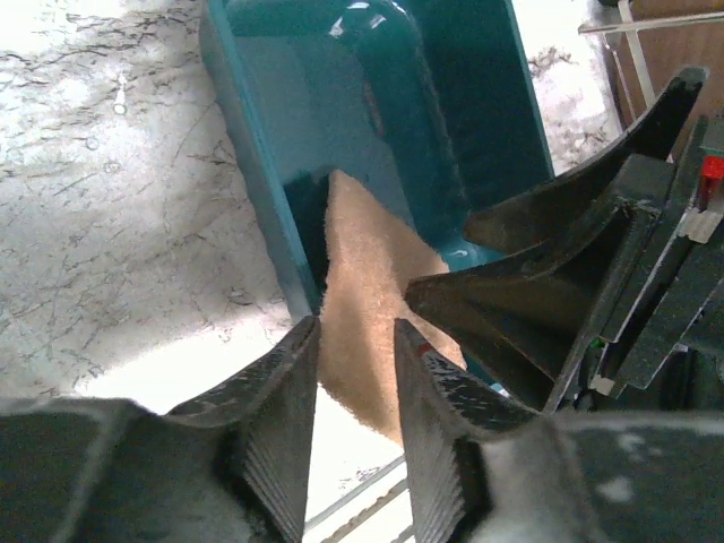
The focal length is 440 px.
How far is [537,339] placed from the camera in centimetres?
17.0

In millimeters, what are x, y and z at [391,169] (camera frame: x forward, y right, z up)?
(271, 19, 64)

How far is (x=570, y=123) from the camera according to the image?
0.364m

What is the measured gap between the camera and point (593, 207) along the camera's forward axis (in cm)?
12.5

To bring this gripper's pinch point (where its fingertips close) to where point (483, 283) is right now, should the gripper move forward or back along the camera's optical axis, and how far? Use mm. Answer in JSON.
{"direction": "forward", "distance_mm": 25}

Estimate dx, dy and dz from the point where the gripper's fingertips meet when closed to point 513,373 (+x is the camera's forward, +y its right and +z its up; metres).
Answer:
(0.034, 0.069, -0.024)

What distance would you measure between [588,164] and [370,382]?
134 millimetres

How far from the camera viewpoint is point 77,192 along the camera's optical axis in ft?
0.625

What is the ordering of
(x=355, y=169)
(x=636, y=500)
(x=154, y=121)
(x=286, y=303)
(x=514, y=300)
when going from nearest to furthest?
(x=636, y=500) < (x=514, y=300) < (x=154, y=121) < (x=286, y=303) < (x=355, y=169)

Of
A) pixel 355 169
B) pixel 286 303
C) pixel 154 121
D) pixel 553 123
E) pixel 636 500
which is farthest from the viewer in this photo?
pixel 553 123

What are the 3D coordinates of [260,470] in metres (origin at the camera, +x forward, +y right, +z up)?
(0.067, -0.015, -0.030)

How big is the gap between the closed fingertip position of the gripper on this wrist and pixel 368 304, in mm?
41

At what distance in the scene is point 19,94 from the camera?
181mm

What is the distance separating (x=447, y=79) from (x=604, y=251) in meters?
0.187

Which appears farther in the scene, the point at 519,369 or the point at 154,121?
the point at 154,121

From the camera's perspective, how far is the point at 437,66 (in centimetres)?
27.8

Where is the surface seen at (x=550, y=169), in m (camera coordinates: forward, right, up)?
(0.252, 0.108, 0.060)

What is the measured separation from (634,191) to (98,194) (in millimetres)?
204

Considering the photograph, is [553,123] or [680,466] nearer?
[680,466]

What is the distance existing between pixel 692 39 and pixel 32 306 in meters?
0.457

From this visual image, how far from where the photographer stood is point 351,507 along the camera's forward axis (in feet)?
0.836

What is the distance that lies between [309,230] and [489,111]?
0.426 feet

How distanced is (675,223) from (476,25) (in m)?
0.190

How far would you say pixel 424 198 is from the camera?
283 millimetres

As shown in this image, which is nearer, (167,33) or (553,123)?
(167,33)

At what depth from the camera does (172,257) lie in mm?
209

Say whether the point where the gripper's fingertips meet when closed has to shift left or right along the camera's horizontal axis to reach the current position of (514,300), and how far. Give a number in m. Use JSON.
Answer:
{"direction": "right", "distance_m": 0.065}
